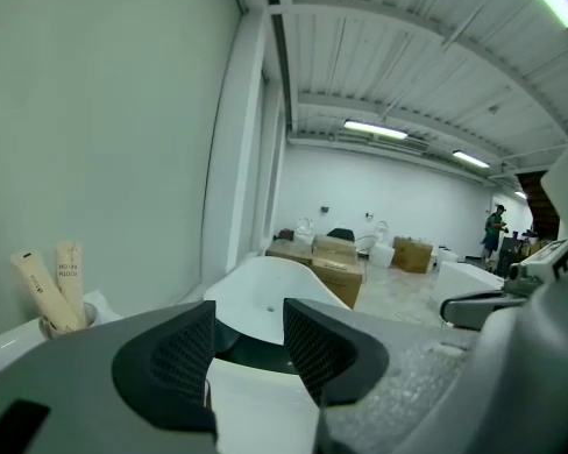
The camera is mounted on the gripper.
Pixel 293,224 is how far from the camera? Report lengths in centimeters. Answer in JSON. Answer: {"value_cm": 457.3}
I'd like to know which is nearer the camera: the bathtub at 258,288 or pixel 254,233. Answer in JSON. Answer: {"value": "bathtub at 258,288"}
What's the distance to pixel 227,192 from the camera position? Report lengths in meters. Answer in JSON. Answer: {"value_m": 1.015}
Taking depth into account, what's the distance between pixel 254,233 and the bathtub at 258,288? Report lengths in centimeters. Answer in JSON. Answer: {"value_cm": 72.0}
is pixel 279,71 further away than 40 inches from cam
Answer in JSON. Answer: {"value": true}
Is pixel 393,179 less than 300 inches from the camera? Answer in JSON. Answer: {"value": true}
